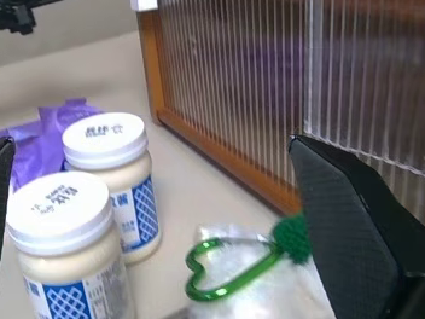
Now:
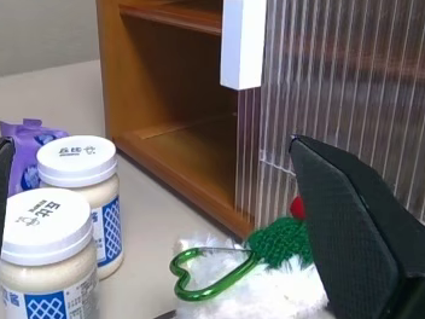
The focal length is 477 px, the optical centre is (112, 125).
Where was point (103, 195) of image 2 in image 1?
[133, 175]
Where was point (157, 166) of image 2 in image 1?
[201, 140]
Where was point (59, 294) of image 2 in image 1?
[78, 284]
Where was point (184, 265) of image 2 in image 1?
[201, 258]
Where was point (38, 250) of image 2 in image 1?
[53, 240]
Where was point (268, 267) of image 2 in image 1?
[293, 262]
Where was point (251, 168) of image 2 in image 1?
hidden
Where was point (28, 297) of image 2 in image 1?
[46, 288]
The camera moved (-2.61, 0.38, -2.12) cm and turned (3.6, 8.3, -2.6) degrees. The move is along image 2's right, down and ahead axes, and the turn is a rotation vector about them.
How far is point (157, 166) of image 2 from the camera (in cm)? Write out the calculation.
Same point in image 1: (201, 140)
Lens distortion: small
With the camera's turn undone = (201, 140) rotated by (-3.6, -8.3, 2.6) degrees = (130, 172)
Disparity in x = 130 - 157 = -27 px
Pixels from centre = 130 - 112 = 18 px
Depth = (focal length * move right - pixels from centre * move ahead) / disparity = (477 * (-2.61) - 18 * (-2.12)) / (-27) = (-1244.97 - (-38.16)) / (-27) = -1206.81 / (-27) = 44.7 cm
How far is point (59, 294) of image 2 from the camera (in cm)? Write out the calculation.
Same point in image 1: (78, 284)
Lens distortion: small
With the camera's turn undone = (78, 284) rotated by (-3.6, -8.3, 2.6) degrees = (-3, 319)
Disparity in x = -3 - 59 = -62 px
Pixels from centre = -3 - 112 = -115 px
Depth = (focal length * move right - pixels from centre * move ahead) / disparity = (477 * (-2.61) - (-115) * (-2.12)) / (-62) = (-1244.97 - 243.8) / (-62) = -1488.77 / (-62) = 24.0 cm
